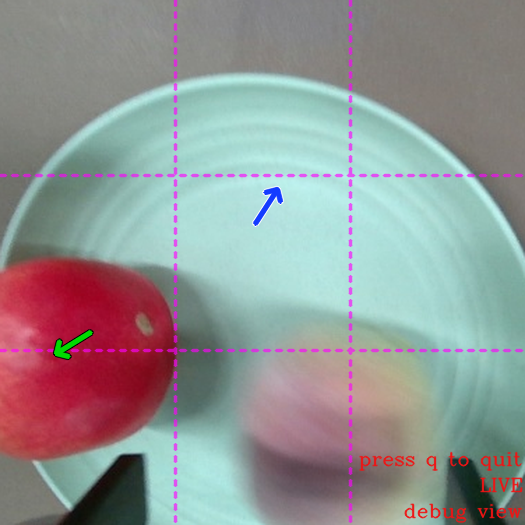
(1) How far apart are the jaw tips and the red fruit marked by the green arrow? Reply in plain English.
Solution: Distance from the fingertips to the red fruit marked by the green arrow: 3.3 inches.
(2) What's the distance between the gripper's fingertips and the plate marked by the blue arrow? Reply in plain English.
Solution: Straight-line range from the fingertips to the plate marked by the blue arrow: 4.3 inches.
